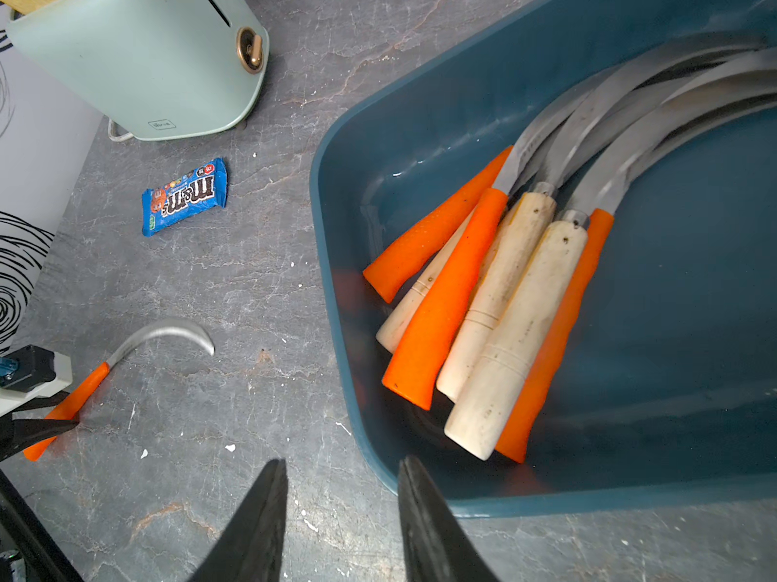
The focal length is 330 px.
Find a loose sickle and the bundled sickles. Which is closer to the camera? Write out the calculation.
Loose sickle: at (87, 386), depth ≈ 39.8 cm
Bundled sickles: at (490, 302), depth ≈ 19.2 cm
Comparison: 19.2 < 39.8
Answer: bundled sickles
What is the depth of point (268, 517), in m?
0.074
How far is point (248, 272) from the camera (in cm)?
34.0
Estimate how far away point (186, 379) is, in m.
0.343
